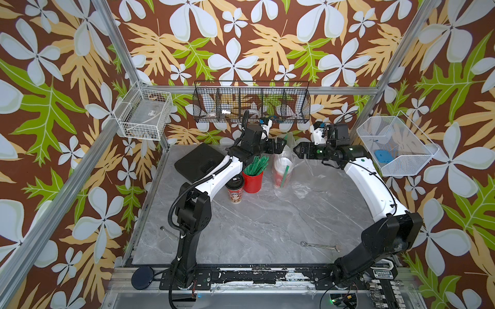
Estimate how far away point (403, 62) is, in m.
0.829
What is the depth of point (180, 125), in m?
1.143
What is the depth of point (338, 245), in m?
0.846
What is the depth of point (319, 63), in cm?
86.2
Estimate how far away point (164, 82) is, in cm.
93.1
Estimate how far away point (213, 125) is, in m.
1.149
